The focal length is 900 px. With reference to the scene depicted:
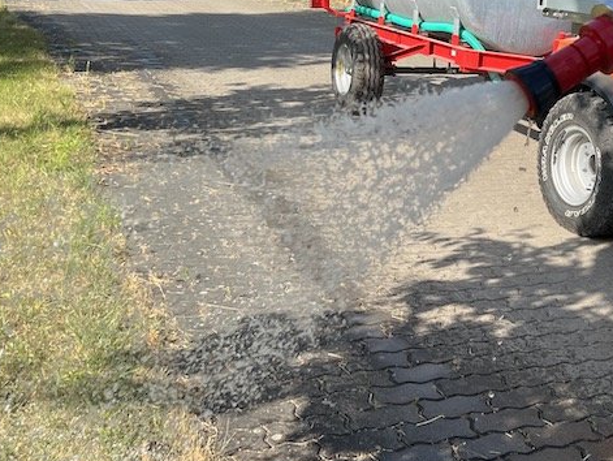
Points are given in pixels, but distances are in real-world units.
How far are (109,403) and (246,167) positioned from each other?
3908 mm

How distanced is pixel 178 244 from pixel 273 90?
17.6ft

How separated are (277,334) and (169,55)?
9621mm

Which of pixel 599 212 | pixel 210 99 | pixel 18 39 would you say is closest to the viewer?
pixel 599 212

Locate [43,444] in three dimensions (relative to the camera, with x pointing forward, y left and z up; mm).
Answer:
(3673, 992, -812)

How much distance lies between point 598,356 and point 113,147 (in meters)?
5.09

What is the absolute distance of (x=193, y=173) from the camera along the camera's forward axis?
7.55 m

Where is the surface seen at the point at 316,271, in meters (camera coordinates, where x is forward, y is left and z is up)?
(5.53, -0.07, -0.25)

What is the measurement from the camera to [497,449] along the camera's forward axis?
12.2ft

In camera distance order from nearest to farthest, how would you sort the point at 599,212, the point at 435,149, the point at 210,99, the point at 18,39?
the point at 435,149, the point at 599,212, the point at 210,99, the point at 18,39

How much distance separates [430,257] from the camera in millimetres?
5823

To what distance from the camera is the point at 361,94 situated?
30.5 feet

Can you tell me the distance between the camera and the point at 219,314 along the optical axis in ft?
16.3

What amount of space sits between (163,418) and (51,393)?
1.72 feet

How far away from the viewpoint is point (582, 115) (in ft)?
19.2

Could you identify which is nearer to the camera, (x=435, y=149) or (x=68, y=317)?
(x=435, y=149)

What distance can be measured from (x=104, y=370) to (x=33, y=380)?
0.30m

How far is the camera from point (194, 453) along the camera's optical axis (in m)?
3.60

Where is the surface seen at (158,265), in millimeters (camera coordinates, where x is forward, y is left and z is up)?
(5614, 882, -201)

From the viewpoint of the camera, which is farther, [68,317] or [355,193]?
[355,193]

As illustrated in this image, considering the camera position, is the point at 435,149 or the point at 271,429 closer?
the point at 435,149

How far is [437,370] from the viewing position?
435 cm

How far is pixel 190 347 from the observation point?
4589 mm
